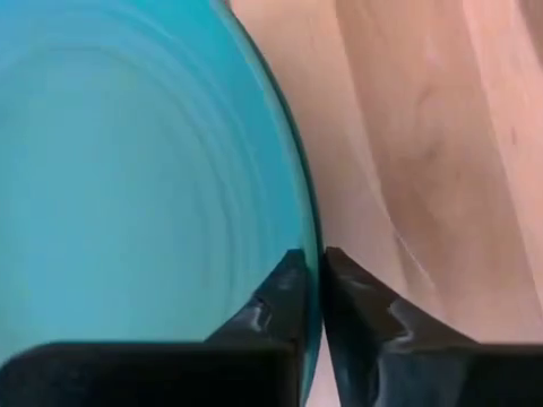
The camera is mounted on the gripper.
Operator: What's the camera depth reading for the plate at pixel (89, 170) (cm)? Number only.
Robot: 16.0
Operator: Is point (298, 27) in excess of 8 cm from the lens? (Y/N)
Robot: Y.
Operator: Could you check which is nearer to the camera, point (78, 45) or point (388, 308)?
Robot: point (388, 308)
